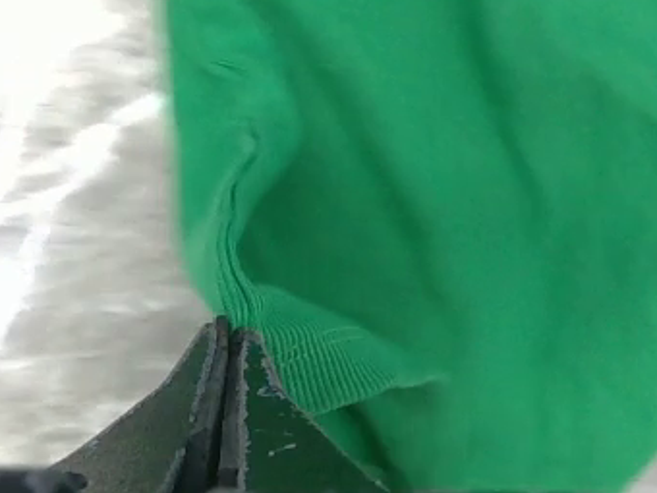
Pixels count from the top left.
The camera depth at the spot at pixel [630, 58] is 29.9 cm.
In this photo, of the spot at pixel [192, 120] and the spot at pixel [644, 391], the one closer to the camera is the spot at pixel [192, 120].
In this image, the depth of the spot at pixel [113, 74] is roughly 25.8 cm.
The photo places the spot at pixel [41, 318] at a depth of 26.6 cm.
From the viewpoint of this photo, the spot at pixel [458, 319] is 30.2 cm away.
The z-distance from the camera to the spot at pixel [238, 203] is 25.3 cm.
